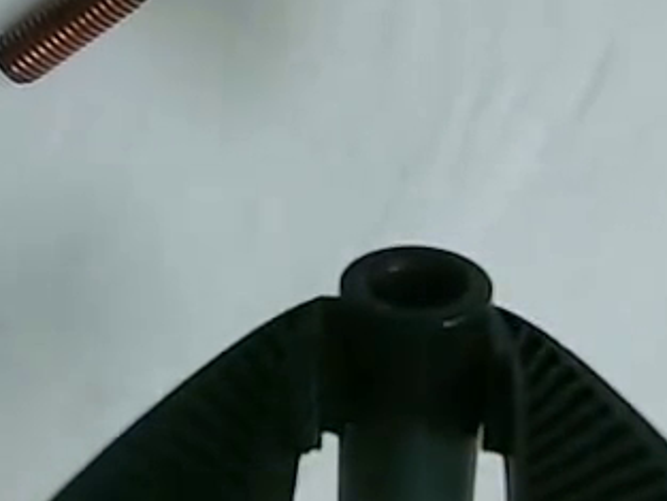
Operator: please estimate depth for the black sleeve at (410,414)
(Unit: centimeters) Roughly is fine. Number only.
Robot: 13
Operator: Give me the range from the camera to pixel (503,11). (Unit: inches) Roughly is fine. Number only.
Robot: 7
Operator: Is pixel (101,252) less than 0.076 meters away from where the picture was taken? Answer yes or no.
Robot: no
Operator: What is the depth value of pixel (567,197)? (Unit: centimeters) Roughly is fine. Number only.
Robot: 19
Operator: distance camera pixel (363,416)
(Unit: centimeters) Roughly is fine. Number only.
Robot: 13
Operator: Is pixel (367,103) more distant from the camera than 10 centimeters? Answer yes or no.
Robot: yes
